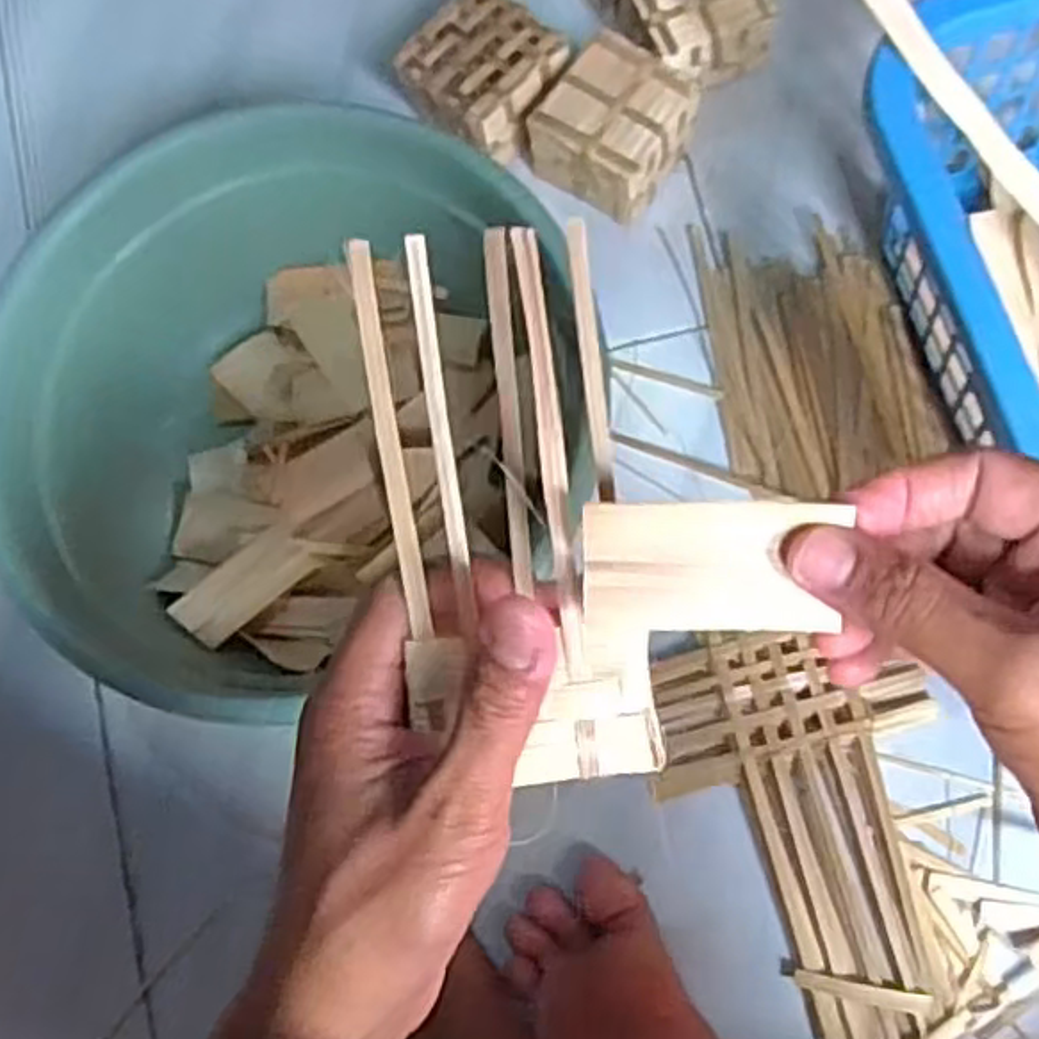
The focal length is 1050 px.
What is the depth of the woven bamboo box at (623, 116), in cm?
59.6
